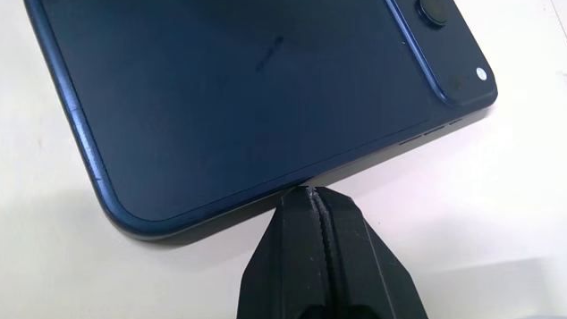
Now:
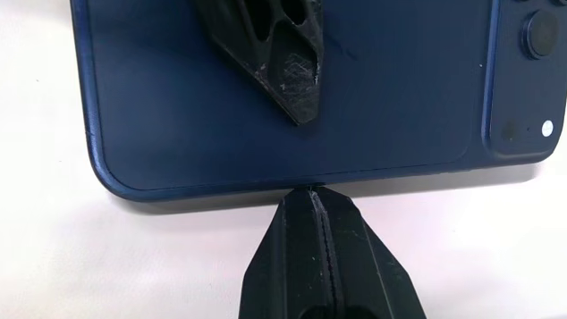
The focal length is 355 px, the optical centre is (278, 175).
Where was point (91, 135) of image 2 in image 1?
moved
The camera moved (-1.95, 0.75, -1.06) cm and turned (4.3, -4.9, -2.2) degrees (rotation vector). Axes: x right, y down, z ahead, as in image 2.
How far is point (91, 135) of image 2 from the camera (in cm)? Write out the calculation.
In image 1: it moved, so can't triangulate
Estimated depth ≈ 7.9 cm
